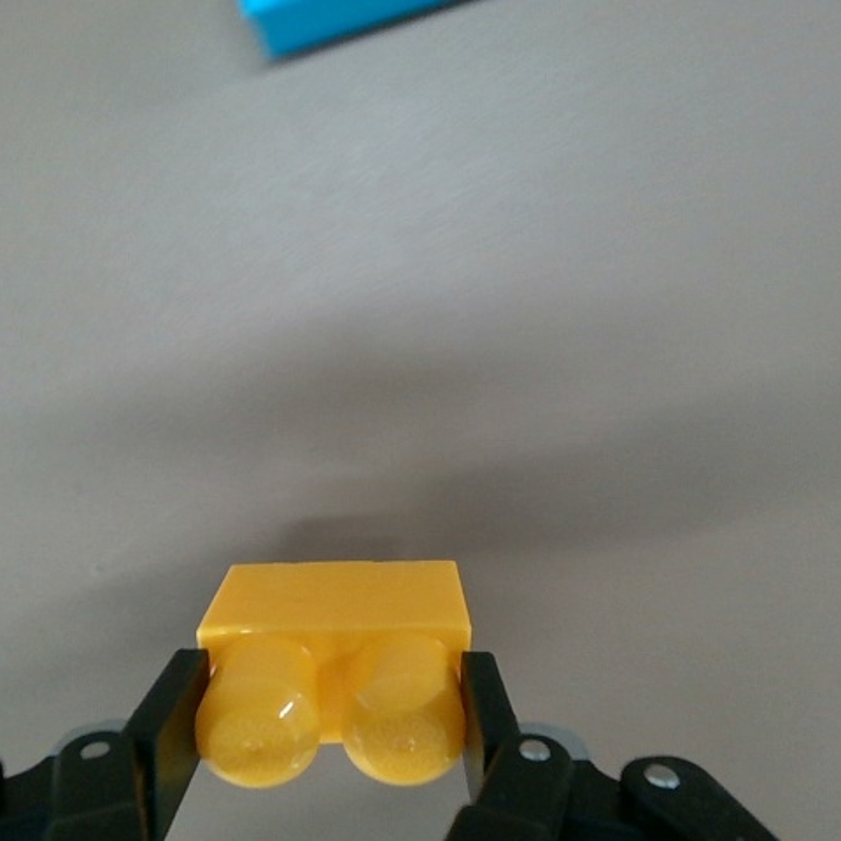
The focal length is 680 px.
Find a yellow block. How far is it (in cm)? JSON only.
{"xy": [339, 649], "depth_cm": 15.9}
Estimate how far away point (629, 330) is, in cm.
23.2
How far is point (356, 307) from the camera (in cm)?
22.8
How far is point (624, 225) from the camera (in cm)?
22.4
